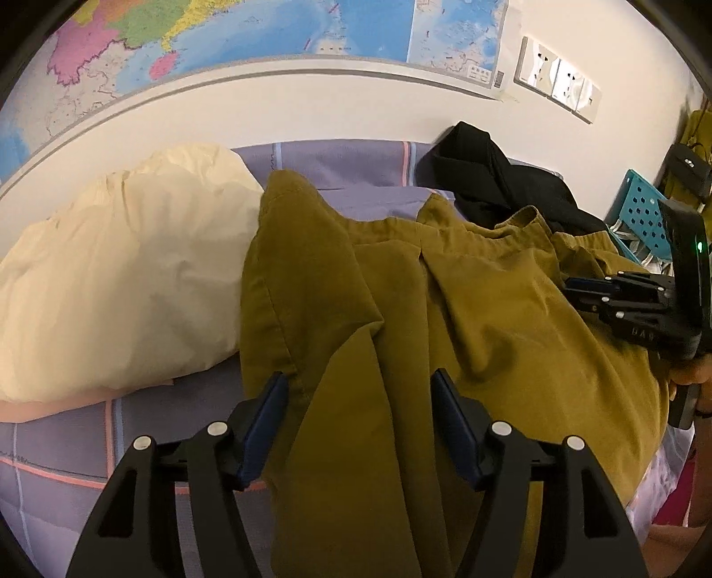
Query: Find the mustard-yellow shirt. Give the pixel, then the depth in cm. Answer 'skip' if you can't see it.
Result: x=445, y=311, 15.4 cm
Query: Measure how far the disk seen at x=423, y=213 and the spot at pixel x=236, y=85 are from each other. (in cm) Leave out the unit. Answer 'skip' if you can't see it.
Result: skip
Query: Is the spot at pixel x=502, y=250 nearer than 40 cm to the camera or not? Return a boolean.
Result: True
Query: Which is closer: the spot at pixel x=418, y=312, the spot at pixel x=305, y=516?
Result: spot at pixel x=305, y=516
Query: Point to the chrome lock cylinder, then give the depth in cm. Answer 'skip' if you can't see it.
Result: skip
